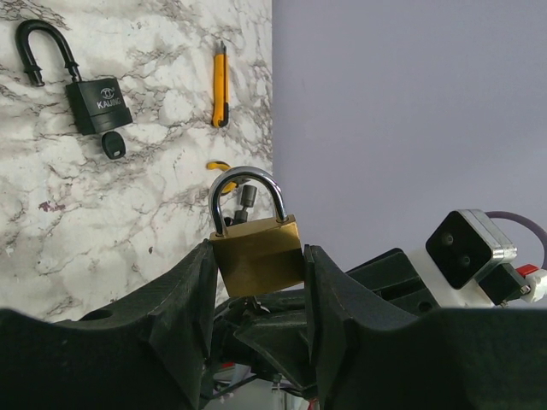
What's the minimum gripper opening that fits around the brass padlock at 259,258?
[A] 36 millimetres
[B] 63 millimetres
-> A
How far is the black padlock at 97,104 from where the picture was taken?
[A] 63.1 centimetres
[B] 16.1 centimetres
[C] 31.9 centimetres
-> C
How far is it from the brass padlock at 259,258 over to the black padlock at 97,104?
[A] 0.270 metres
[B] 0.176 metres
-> A
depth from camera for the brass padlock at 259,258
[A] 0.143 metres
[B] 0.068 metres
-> A
